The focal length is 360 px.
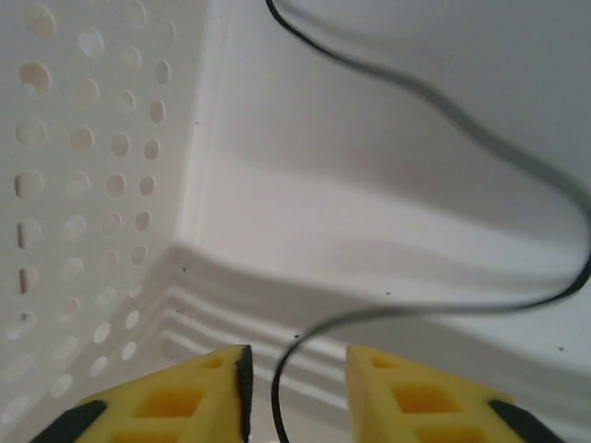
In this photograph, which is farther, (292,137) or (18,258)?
(292,137)

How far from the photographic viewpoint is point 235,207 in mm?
158

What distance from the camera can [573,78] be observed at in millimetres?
114

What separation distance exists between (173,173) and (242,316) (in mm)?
70

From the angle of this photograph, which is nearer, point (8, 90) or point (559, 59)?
point (8, 90)

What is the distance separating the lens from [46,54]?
100 millimetres

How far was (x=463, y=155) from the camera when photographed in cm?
12.7

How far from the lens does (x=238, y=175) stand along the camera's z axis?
15.6 cm

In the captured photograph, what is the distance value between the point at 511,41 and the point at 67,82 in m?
0.14

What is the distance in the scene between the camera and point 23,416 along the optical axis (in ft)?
0.39

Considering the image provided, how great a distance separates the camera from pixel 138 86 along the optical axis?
131 millimetres

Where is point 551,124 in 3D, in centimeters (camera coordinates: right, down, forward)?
(8.3, -3.3, 11.7)

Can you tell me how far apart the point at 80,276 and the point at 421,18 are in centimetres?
15.1

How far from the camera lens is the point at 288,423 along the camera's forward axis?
16.3 cm

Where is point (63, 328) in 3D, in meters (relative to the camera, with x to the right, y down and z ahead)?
(-0.082, 0.036, 0.126)

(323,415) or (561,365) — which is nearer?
(561,365)

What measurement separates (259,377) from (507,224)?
12.0 cm

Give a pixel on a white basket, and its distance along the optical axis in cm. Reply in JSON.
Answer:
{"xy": [93, 185], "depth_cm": 12.5}
